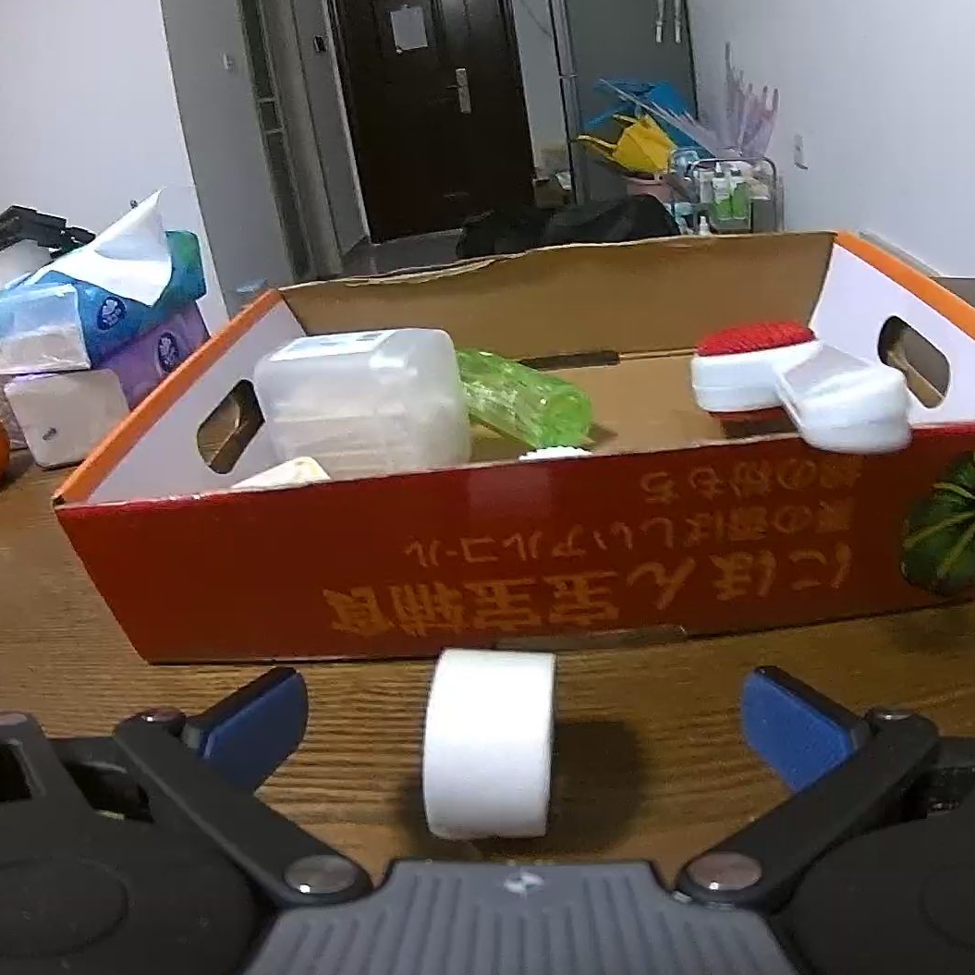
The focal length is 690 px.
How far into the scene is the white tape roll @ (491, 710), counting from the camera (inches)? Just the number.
5.4
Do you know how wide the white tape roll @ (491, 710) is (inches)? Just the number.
1.0
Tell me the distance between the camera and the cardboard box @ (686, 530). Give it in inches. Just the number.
7.0
